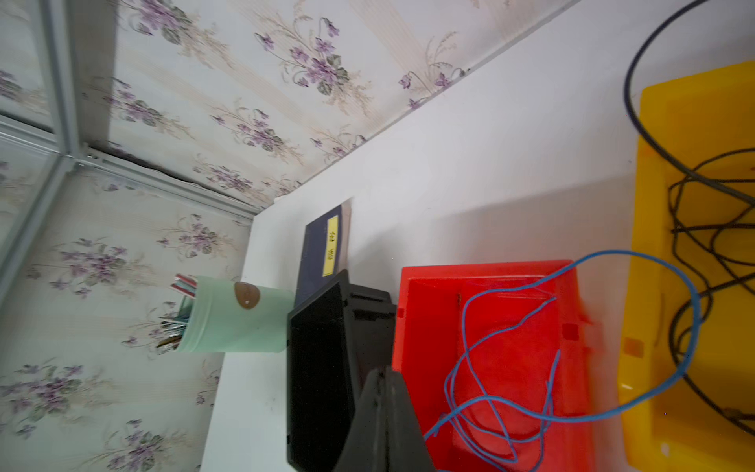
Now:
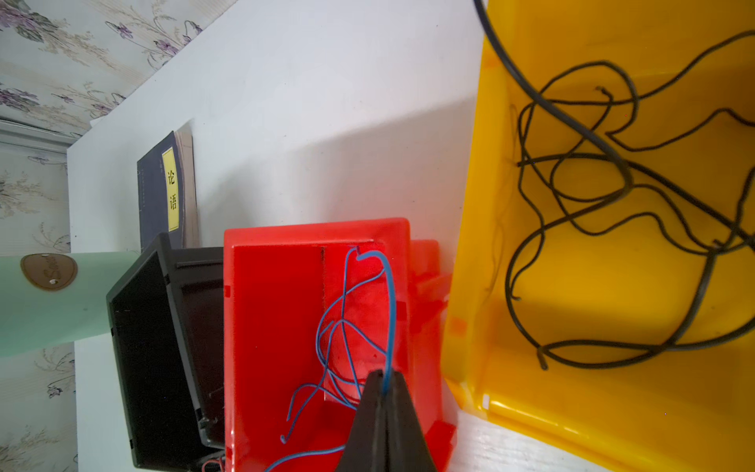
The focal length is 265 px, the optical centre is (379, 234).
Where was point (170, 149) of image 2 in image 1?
[335, 216]
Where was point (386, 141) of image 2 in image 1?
[524, 212]
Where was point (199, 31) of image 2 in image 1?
[365, 140]
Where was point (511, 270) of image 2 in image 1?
[674, 330]
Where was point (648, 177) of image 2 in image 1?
out of view
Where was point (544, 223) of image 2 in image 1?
[710, 286]
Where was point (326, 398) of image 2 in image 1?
[456, 442]
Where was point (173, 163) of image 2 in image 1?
[336, 226]
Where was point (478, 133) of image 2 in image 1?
[639, 199]
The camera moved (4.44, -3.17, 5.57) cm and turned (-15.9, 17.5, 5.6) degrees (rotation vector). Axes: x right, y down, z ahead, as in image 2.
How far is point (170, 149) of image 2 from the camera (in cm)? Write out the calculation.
Match in image 1: (335, 216)
Lens distortion: small
Corrected for the turn = (335, 216) rotated by (15.9, -17.5, -5.6) degrees = (232, 141)
Shift in x = 232 - 170 = 62 px
Pixels from centre = 232 - 379 = -147 px
Depth = (focal length × move right - pixels from centre × move ahead) / shift = (265 × 4.44 - (-147) × 5.57) / 62 = (1176.6 - (-818.79)) / 62 = 1995.39 / 62 = 32.2 cm
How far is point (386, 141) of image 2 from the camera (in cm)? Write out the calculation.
Match in image 1: (524, 212)
Lens distortion: small
Corrected for the turn = (524, 212) rotated by (15.9, -17.5, -5.6) degrees = (431, 131)
Shift in x = 431 - 386 = 45 px
Pixels from centre = 431 - 379 = 52 px
Depth = (focal length × move right - pixels from centre × move ahead) / shift = (265 × 4.44 - 52 × 5.57) / 45 = (1176.6 - 289.64) / 45 = 886.96 / 45 = 19.7 cm
